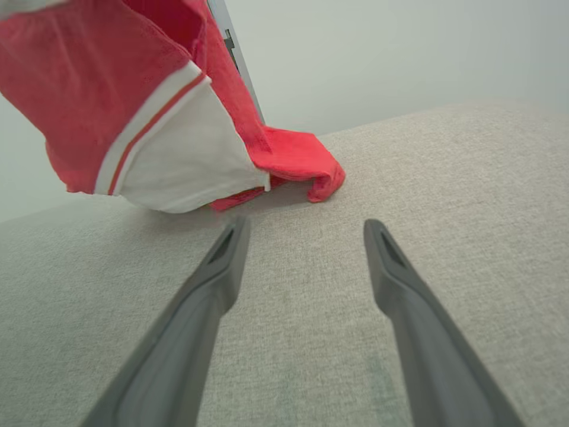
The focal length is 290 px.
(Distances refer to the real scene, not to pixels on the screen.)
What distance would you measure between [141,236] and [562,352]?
332 millimetres

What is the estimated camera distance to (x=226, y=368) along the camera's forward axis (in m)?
0.168

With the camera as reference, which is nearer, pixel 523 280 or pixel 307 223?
pixel 523 280

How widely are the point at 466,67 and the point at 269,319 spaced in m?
0.670

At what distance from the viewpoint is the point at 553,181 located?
0.205 metres

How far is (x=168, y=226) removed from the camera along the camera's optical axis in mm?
302

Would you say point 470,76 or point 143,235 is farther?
point 470,76

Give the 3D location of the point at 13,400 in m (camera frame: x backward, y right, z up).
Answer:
(-0.194, -0.179, -0.123)

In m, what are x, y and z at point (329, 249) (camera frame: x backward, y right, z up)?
(-0.213, 0.034, -0.026)

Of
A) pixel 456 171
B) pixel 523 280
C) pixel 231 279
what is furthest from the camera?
pixel 456 171

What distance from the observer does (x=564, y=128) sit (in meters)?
0.261

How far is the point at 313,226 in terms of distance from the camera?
0.783 ft

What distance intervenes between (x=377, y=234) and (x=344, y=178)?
0.620 feet

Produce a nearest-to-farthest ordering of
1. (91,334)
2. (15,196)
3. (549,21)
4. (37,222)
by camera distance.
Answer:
(91,334), (37,222), (549,21), (15,196)

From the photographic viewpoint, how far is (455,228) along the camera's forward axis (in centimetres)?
19.7

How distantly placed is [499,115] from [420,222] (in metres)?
0.217

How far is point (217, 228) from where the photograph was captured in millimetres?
276

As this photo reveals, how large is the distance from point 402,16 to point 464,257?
558mm

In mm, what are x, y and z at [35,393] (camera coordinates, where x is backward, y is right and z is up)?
(-193, -162, -117)

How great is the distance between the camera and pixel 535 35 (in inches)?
20.54

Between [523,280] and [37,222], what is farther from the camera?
[37,222]

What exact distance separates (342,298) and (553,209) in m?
0.166

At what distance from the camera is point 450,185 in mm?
232
